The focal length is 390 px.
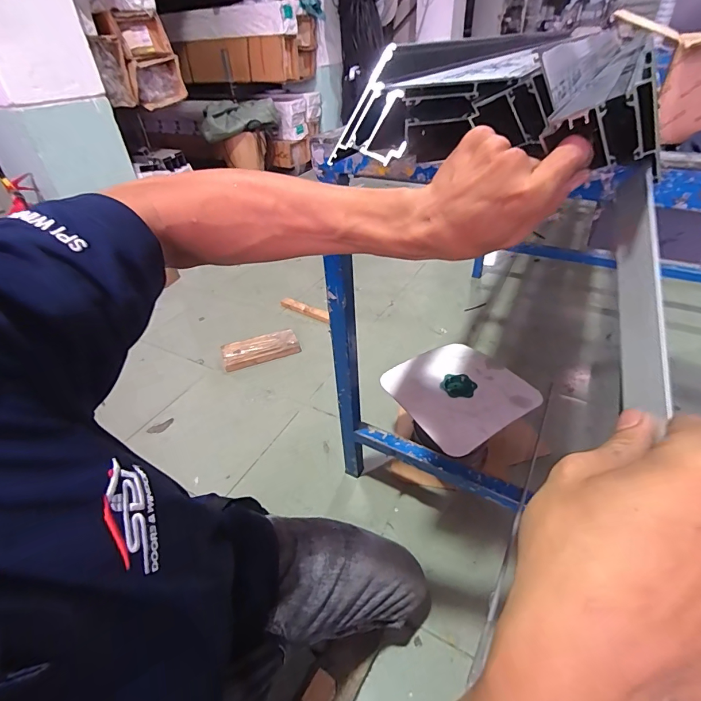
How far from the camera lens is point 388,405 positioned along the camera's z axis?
4.042 feet

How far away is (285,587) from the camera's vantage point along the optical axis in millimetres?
566

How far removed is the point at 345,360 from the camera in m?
0.79

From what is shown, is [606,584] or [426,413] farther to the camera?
[426,413]

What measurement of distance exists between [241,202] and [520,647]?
33.4 centimetres

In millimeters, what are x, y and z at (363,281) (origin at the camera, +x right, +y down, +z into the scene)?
(64, -342, 1938)

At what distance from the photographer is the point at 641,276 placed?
0.874 ft

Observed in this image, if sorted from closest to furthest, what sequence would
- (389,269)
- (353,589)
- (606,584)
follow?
(606,584), (353,589), (389,269)

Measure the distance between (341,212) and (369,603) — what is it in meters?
0.64

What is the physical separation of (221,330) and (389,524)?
3.576 ft

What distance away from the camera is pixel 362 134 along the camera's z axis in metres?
0.40

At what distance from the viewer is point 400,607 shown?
2.298 feet

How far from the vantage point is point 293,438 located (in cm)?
116.6

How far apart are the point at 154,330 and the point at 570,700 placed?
1755 millimetres

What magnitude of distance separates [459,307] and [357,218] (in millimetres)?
1501

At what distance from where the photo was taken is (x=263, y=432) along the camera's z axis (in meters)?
1.19

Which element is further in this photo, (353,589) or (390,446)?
(390,446)

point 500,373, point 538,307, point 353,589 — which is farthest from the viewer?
point 538,307

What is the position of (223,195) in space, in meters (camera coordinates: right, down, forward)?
(-0.105, -0.129, 0.324)

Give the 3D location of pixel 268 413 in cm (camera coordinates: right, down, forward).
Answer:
(-26.6, 20.5, 125.6)

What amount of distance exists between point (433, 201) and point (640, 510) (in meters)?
0.24

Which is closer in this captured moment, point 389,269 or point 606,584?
point 606,584

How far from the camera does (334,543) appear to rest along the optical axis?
657mm
